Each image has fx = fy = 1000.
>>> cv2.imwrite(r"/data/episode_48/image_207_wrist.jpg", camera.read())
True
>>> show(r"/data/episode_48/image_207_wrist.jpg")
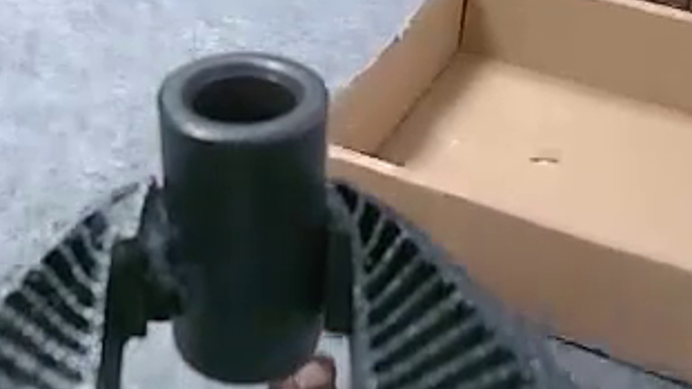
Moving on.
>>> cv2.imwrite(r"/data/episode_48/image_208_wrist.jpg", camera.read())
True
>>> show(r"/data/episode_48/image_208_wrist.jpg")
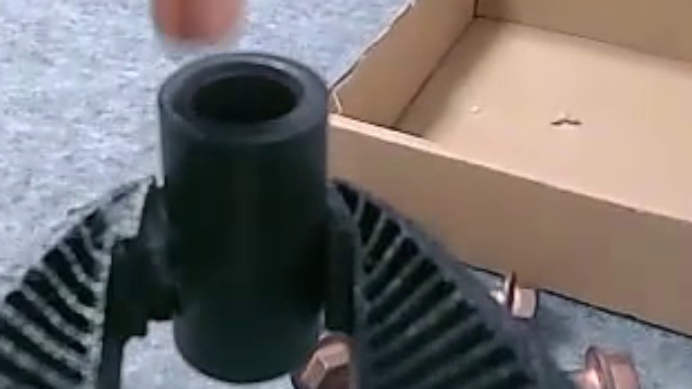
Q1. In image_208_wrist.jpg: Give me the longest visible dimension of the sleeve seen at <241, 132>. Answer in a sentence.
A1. I make the sleeve seen at <241, 132> about 4.2 cm.

